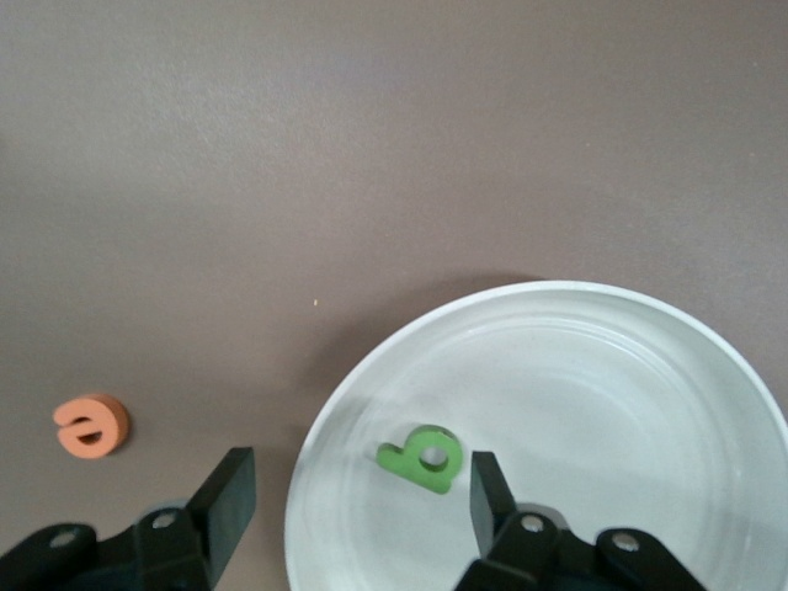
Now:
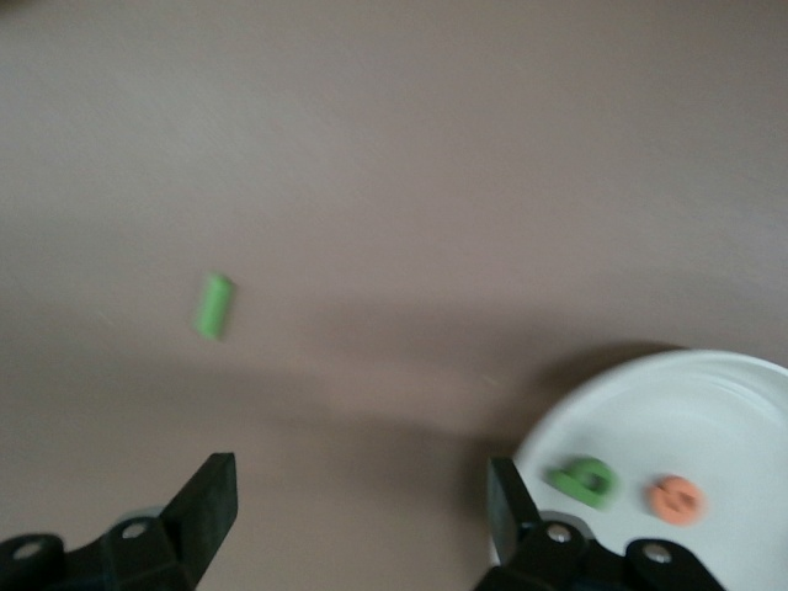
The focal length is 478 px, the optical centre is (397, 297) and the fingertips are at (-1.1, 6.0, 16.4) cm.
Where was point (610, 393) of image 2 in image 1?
[448, 338]
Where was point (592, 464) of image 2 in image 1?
[431, 434]
